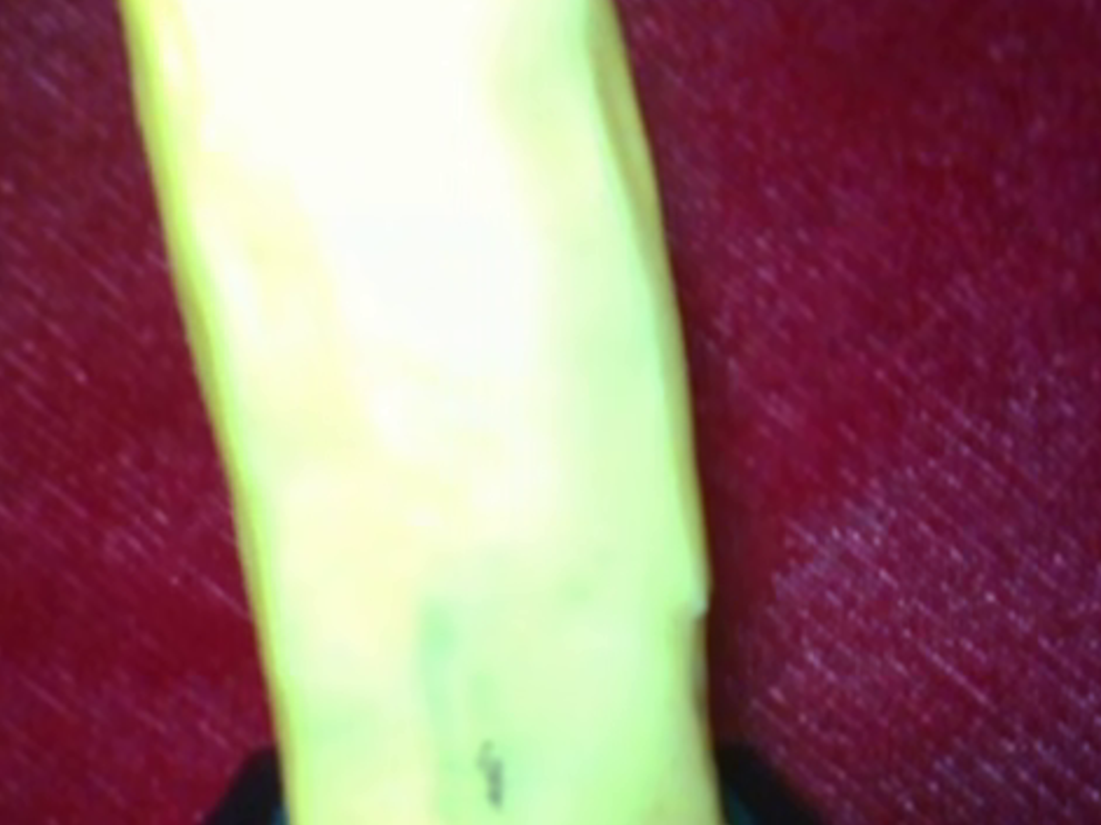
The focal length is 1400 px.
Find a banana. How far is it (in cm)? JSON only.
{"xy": [389, 120], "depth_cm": 9.2}
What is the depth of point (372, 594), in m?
0.092
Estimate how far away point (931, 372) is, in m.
0.123
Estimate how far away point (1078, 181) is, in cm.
11.9
